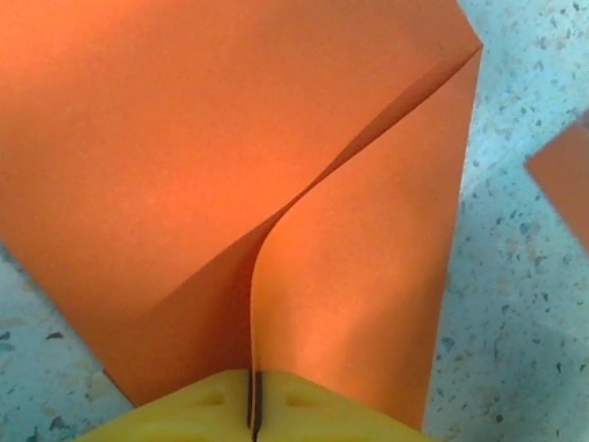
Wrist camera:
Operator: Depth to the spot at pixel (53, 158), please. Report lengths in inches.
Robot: Roughly 3.0 in.
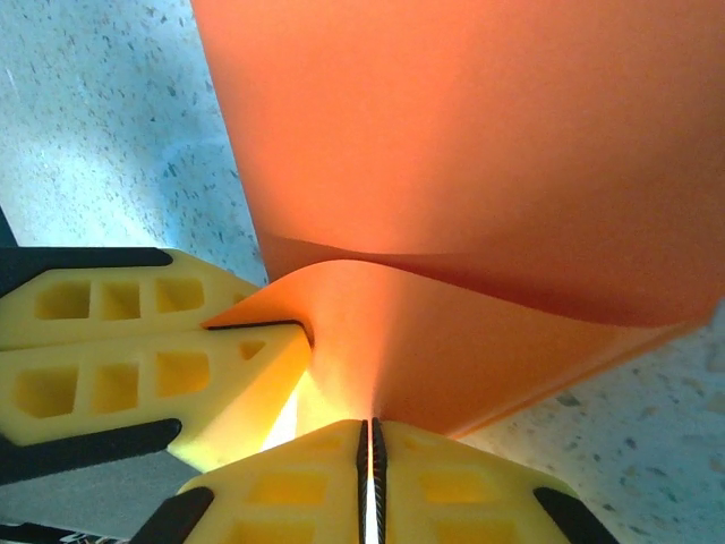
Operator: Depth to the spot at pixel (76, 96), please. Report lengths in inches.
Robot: Roughly 7.1 in.
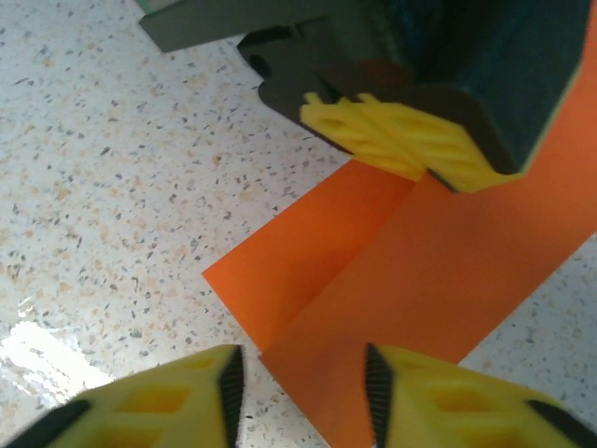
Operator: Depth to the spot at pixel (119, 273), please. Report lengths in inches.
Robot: Roughly 5.7 in.
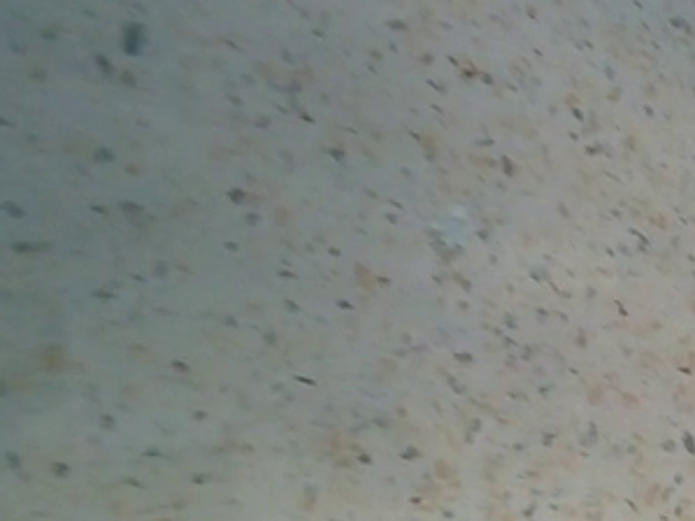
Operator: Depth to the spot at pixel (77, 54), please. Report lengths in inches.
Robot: Roughly 5.9 in.
